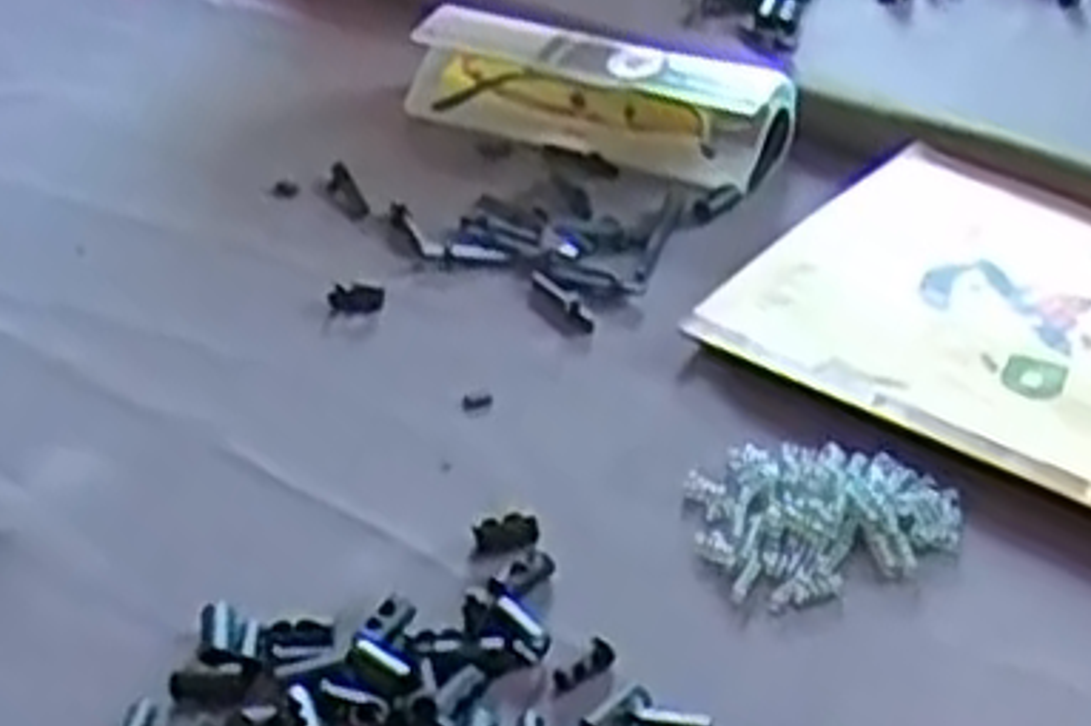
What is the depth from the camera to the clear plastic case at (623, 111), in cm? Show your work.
Opposite edges: (416, 67), (792, 141)
Physical span parallel to the image plane ~ 14.9 cm
Span in pixels = sqrt((792 - 416)**2 + (141 - 67)**2) = 383 px
Focal length ~ 1720 px
Distance = focal length * physical span / span in pixels = 1720 * 14.9 / 383 = 66.9 cm
